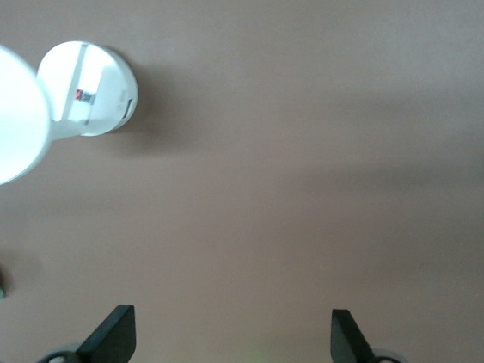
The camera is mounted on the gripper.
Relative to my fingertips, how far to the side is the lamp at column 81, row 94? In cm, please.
left by 21.9
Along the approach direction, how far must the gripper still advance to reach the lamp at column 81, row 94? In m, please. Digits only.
0.289
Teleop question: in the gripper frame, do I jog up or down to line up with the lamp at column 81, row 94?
up
